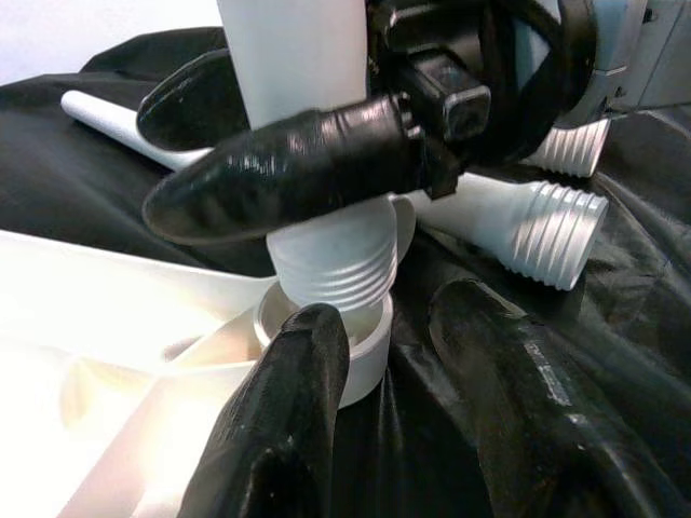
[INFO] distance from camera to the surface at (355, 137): 0.099m
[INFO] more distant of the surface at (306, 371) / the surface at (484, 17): The surface at (484, 17)
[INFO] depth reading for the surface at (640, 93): 0.131m
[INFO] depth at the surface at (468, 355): 0.080m
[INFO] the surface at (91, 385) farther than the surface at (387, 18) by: 0.083m
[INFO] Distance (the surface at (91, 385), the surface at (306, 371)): 0.162m
